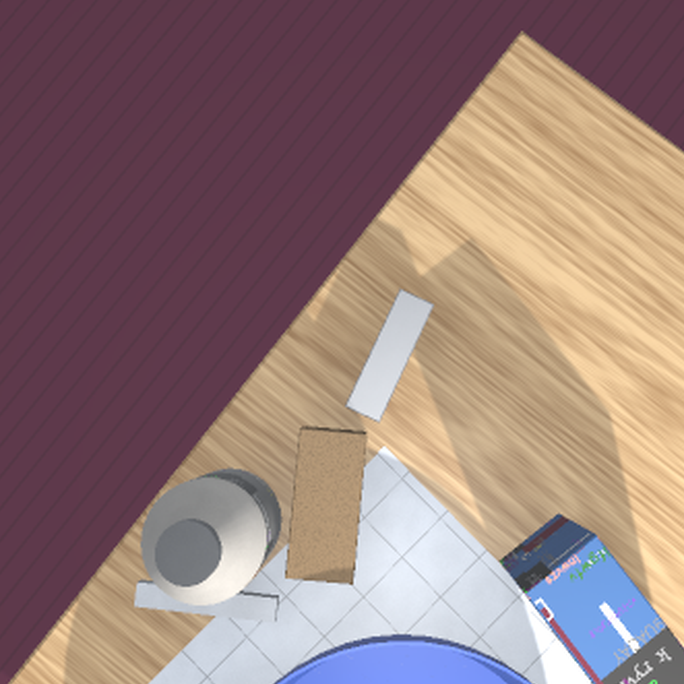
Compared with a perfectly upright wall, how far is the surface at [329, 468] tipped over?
90°

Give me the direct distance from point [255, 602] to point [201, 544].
7 inches

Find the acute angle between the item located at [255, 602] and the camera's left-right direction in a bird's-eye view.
7°

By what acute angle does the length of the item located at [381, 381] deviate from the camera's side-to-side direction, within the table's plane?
65°

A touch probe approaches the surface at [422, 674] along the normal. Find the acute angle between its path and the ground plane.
90°

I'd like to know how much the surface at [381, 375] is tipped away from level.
0°

